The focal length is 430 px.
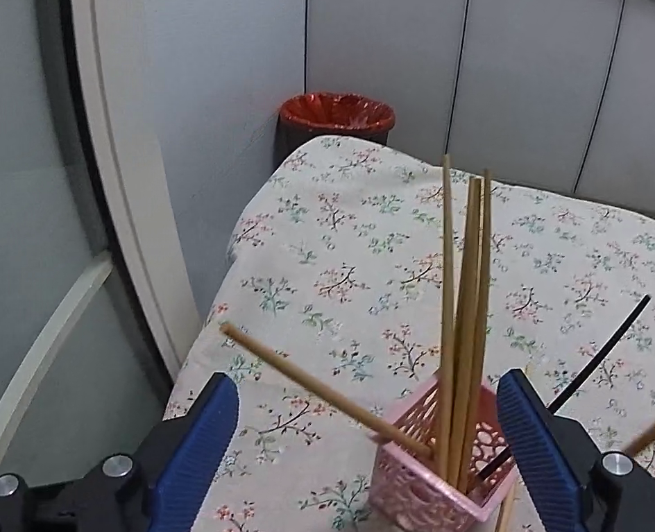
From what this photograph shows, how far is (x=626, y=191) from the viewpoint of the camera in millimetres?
1026

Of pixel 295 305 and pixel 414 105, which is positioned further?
pixel 414 105

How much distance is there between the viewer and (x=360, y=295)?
427 mm

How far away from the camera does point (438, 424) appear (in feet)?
0.76

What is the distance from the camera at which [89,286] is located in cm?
24.9

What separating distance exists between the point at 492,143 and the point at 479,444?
38.61 inches

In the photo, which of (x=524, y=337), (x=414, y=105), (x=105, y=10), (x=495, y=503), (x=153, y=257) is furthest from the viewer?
(x=414, y=105)

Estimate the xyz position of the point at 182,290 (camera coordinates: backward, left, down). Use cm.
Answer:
(-37.6, 13.2, 2.2)

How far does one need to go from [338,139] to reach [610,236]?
0.43 metres

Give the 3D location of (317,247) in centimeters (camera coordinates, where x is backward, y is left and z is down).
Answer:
(-47.9, 1.1, -2.0)

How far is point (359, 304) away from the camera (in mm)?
417

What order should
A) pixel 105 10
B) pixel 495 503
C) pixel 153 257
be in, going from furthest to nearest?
pixel 153 257 > pixel 105 10 > pixel 495 503

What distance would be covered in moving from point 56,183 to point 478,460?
32.3 centimetres

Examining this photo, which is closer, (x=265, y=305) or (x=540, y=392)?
(x=540, y=392)

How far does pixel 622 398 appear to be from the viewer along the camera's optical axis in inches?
12.56

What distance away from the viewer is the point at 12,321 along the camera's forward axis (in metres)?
0.19

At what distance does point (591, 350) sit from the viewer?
366mm

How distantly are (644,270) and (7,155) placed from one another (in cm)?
65.6

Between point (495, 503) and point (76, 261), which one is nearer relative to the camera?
point (495, 503)

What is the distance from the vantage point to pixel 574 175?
1046mm

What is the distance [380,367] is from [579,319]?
9.00 inches

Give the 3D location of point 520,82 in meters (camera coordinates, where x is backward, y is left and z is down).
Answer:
(-0.930, -0.477, -0.467)

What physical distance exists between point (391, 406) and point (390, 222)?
10.01 inches
